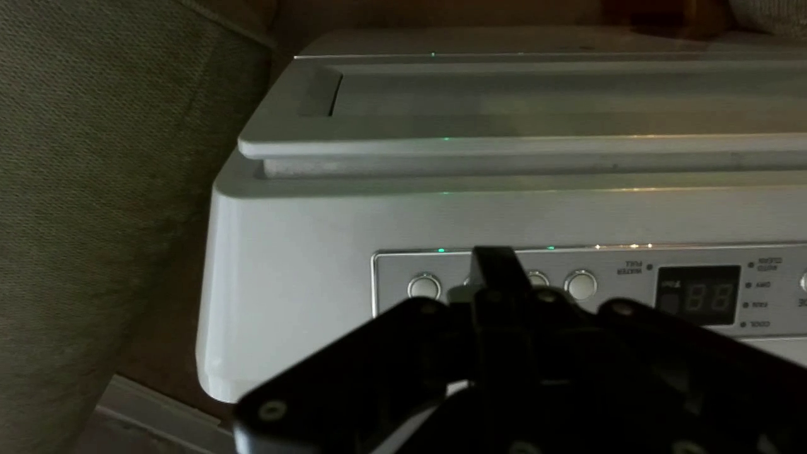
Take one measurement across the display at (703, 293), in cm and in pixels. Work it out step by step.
Actual span ≈ 3.9 cm
Opposite edges: (656, 290), (737, 296)
Span in the image = √((737 - 656)² + (296 - 290)²) = 81 px
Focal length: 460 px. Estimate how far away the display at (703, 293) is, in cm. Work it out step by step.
Distance = focal length · actual span / span in the image = 460 · 3.9 / 81 = 22.1 cm
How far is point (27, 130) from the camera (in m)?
0.302
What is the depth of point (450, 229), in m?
0.204
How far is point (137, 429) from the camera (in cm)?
122.2
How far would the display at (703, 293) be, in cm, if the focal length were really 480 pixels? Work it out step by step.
Distance = focal length · actual span / span in the image = 480 · 3.9 / 81 = 23.1 cm
